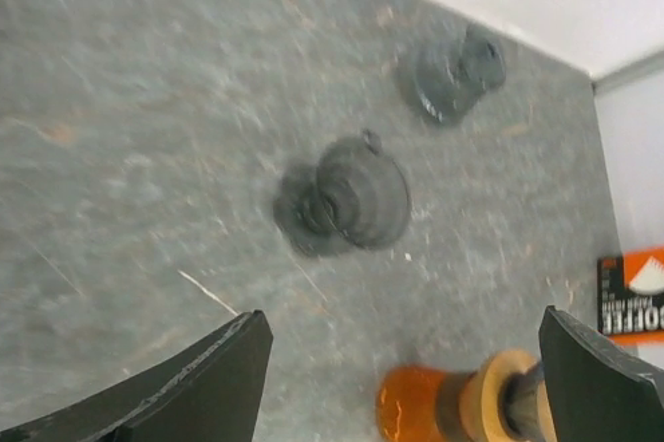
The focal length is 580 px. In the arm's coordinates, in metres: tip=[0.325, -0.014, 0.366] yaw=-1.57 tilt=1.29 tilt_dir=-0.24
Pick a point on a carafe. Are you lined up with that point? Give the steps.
Carafe: at (415, 409)
Spot straight below the gripper: (82, 392)
Offset right in the image ≈ 0.277 m
Offset up in the image ≈ -0.004 m
Image right, in the arm's axes = (cos(yaw), sin(yaw)) = (cos(-1.57), sin(-1.57)) = (0.001, -1.000)
Image up, in the arm's axes = (-sin(yaw), cos(yaw)) = (1.000, 0.001)
Move = offset right × image right + offset up × image up = 0.277 × (0.001, -1.000) + (-0.004) × (1.000, 0.001) = (-0.004, -0.277) m
Goal = tip + move = (0.325, -0.014) + (-0.004, -0.277) = (0.321, -0.291) m
Length of the move = √((-0.004)² + (-0.277)²) = 0.277 m
Lined up (within 0.02 m)? 0.277 ≥ 0.02, so no
